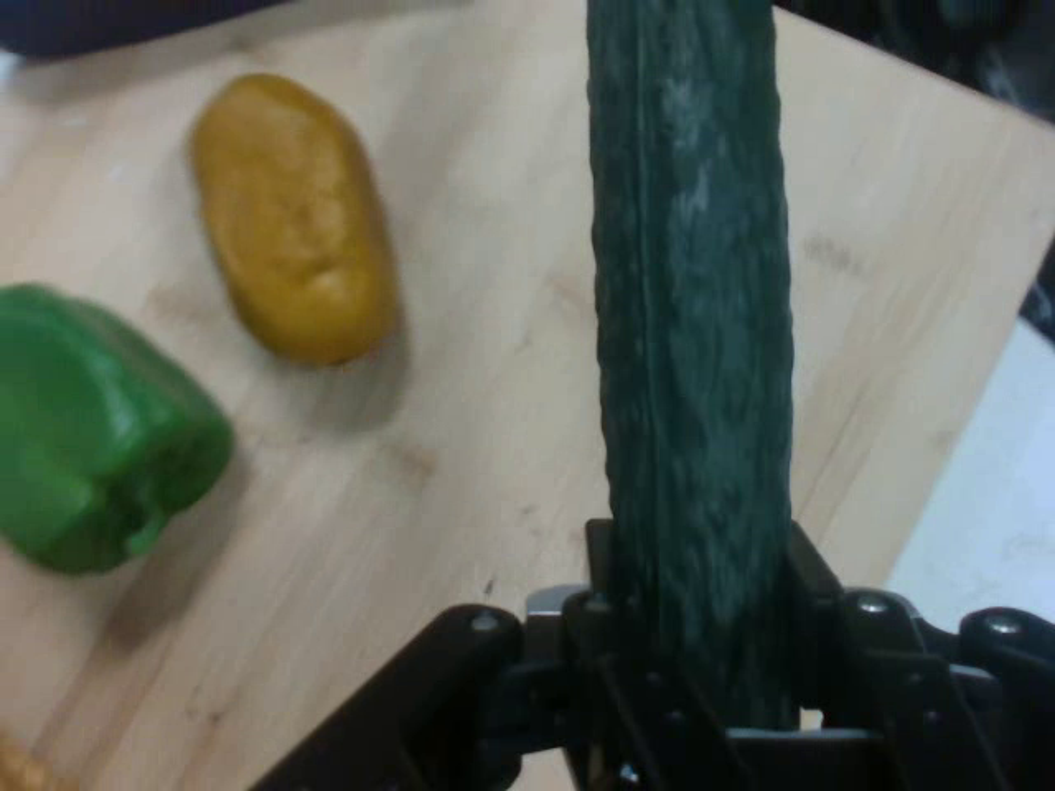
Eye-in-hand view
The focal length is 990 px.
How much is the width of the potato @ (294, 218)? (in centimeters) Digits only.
5.4
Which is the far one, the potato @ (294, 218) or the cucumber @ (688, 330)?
potato
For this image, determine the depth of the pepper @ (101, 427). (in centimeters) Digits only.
28.1
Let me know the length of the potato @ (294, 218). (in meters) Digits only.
0.090
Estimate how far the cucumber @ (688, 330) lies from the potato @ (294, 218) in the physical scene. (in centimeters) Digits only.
17.8
